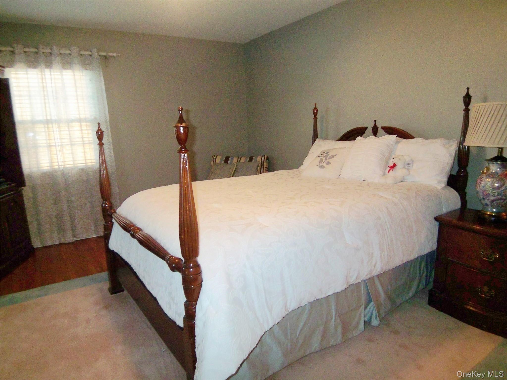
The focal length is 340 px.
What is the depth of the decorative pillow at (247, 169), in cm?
428.1
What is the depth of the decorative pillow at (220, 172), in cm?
428.9
